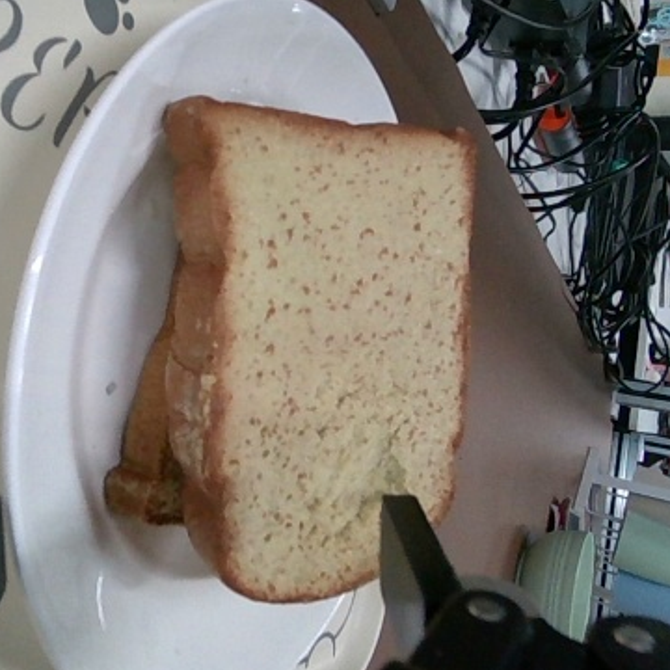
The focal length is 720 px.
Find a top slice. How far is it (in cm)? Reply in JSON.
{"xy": [337, 347], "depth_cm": 21.1}
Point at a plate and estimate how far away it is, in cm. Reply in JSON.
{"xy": [75, 347], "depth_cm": 19.3}
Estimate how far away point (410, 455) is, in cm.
23.3
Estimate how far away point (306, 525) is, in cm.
20.6
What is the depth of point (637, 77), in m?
0.709
